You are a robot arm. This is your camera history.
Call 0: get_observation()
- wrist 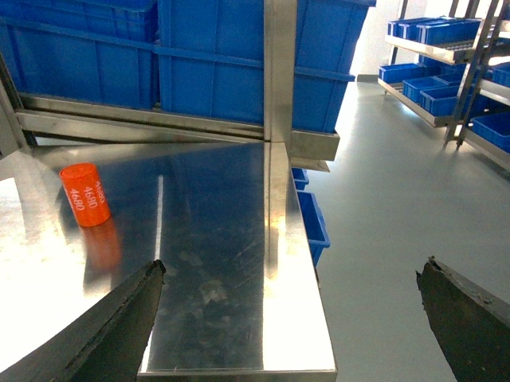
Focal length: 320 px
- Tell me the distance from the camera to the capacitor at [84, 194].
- 44.6 cm
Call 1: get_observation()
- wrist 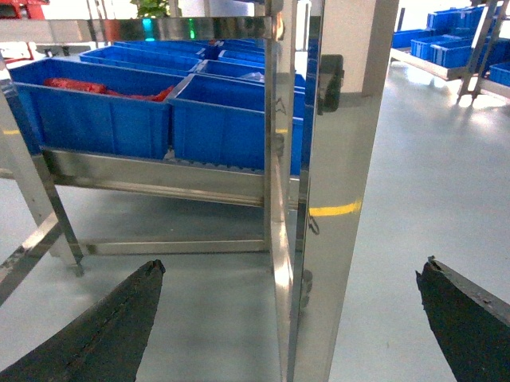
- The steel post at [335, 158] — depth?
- 19.8 cm
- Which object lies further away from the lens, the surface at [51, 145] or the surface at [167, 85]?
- the surface at [167, 85]
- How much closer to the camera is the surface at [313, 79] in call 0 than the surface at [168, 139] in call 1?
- 14.8 cm
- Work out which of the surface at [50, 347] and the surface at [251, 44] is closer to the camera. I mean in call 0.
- the surface at [50, 347]
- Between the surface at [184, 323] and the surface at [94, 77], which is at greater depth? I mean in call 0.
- the surface at [94, 77]
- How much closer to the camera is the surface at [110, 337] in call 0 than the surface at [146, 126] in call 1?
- 78.6 cm
